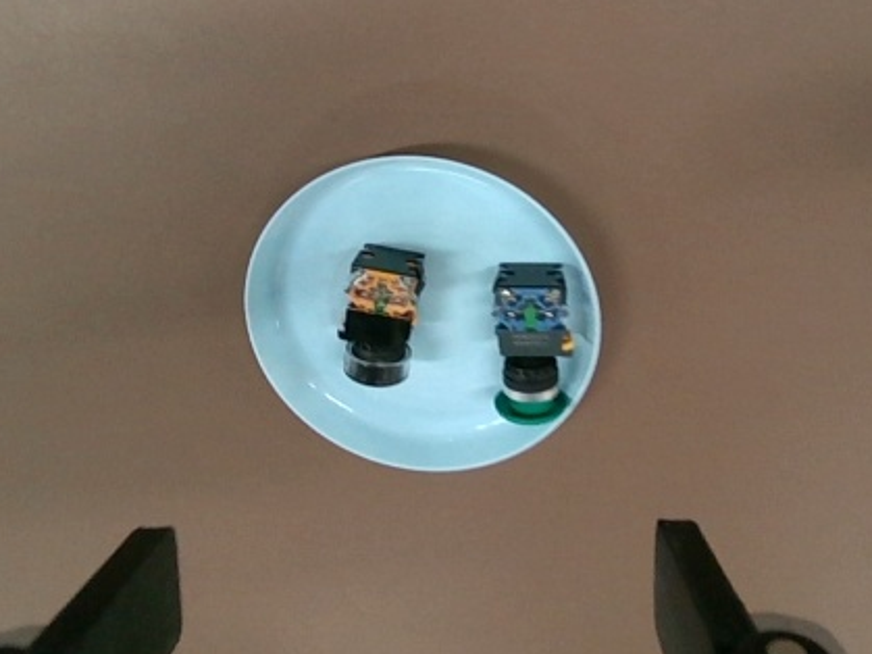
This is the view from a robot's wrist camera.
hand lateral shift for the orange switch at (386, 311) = 3.2 centimeters to the left
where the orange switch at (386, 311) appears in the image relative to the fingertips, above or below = above
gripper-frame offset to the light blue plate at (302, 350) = 8.3 centimeters to the left, 2.6 centimeters down and 27.7 centimeters forward
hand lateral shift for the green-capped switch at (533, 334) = 4.0 centimeters to the right
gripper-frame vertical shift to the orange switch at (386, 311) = 0.4 centimeters up
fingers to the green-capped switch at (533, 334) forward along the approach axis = 22.8 centimeters
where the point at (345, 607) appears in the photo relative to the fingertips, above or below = below
